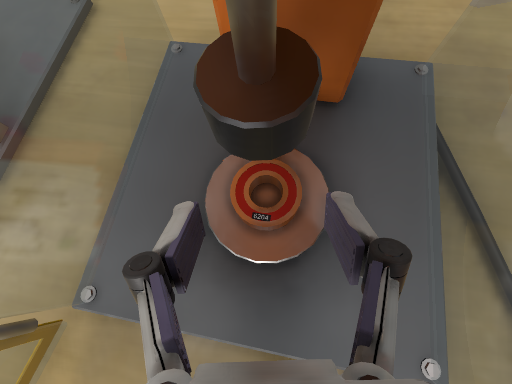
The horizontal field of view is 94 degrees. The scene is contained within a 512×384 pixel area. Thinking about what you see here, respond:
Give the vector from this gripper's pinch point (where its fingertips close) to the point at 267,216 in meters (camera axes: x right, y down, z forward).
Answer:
(0.003, -0.002, 0.017)

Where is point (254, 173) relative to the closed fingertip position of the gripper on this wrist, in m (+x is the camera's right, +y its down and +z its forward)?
(-0.005, -0.030, 0.027)

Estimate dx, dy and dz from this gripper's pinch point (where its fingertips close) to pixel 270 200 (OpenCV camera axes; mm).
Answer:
(6, -11, 35)

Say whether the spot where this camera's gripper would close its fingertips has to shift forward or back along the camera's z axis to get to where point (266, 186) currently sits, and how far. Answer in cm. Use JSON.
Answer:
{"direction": "forward", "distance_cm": 3.9}

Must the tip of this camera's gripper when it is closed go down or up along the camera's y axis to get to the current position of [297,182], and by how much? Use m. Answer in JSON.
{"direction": "up", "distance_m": 0.023}

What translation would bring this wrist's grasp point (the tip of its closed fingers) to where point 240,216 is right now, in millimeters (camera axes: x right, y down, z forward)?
(-14, -2, 18)

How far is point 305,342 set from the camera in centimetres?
16.0

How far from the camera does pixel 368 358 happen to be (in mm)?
68

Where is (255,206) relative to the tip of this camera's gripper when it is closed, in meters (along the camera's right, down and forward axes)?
(-0.004, -0.008, 0.019)

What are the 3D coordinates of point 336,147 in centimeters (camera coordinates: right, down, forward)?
(6.7, -3.7, 20.2)

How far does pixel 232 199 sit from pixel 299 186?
4.4 centimetres

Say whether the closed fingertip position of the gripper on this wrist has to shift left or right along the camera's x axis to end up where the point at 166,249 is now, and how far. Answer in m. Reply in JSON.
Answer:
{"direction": "left", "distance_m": 0.044}

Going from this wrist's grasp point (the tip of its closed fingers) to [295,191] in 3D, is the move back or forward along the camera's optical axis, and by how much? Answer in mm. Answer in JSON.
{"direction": "forward", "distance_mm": 21}

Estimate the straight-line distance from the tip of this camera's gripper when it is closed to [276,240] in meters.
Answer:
0.032

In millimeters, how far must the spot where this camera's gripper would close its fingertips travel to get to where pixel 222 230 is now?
42

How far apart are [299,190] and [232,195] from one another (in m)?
0.044

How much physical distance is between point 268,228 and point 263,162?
0.044 meters

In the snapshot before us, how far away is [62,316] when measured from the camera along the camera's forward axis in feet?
0.634

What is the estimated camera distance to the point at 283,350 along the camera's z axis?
0.159m

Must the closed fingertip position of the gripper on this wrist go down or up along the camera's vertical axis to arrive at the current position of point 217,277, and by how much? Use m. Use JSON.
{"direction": "down", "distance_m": 0.045}
